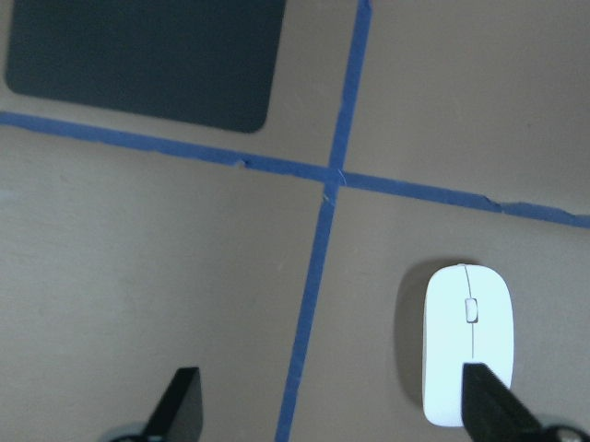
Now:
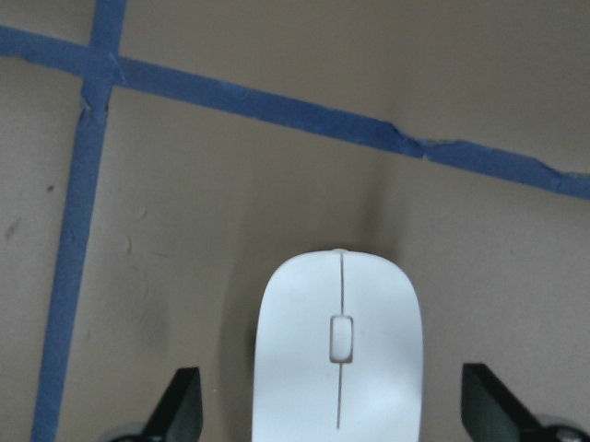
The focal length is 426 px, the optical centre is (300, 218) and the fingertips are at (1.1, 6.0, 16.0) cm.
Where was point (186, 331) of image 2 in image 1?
[376, 315]
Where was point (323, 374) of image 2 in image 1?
[463, 328]
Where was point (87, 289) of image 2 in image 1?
[322, 295]
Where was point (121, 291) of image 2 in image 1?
[340, 295]
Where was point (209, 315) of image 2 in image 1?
[388, 306]
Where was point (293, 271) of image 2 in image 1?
[441, 276]
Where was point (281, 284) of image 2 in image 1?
[436, 283]
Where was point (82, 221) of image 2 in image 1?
[320, 257]
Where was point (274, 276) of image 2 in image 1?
[431, 279]
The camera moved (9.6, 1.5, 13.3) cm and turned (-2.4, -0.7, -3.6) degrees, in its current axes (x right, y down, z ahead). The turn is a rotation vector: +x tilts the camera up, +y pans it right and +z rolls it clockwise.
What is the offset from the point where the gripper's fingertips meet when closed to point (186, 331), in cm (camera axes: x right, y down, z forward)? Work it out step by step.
In image 1: (376, 315)
Lens distortion: small
Without the rotation = (376, 315) rotated by (2.4, 0.7, 3.6) degrees = (375, 301)
Parallax in x = 375 - 186 = 189 px
Pixels from centre = 375 - 300 = 75 px
Depth = (focal length × move right - pixels from centre × move ahead) / parallax = (426 × 9.6 - 75 × 13.3) / 189 = (4089.6 - 997.5) / 189 = 3092.1 / 189 = 16.4 cm
Right of the camera = (x - centre x) × depth / focal length = (186 - 300) × 16.4 / 426 = -4.4 cm
Down from the camera = (y - centre y) × depth / focal length = (331 - 218) × 16.4 / 426 = 4.4 cm
From the fingertips = (right, down, depth) - fingertips = (-4.4, 4.4, 16.4) - (1.1, 6.0, 16.0) = (-5.5, -1.6, 0.4) cm
Between the fingers? no
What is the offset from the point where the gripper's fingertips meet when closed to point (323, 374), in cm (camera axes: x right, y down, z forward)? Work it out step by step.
In image 1: (463, 328)
Lens distortion: small
Without the rotation = (463, 328) rotated by (2.4, 0.7, 3.6) degrees = (461, 320)
Parallax in x = 461 - 323 = 138 px
Pixels from centre = 461 - 300 = 161 px
Depth = (focal length × move right - pixels from centre × move ahead) / parallax = (426 × 9.6 - 161 × 13.3) / 138 = (4089.6 - 2141.3) / 138 = 1948.3 / 138 = 14.1 cm
Right of the camera = (x - centre x) × depth / focal length = (323 - 300) × 14.1 / 426 = 0.8 cm
Down from the camera = (y - centre y) × depth / focal length = (374 - 218) × 14.1 / 426 = 5.2 cm
From the fingertips = (right, down, depth) - fingertips = (0.8, 5.2, 14.1) - (1.1, 6.0, 16.0) = (-0.3, -0.8, -1.9) cm
Between the fingers? yes
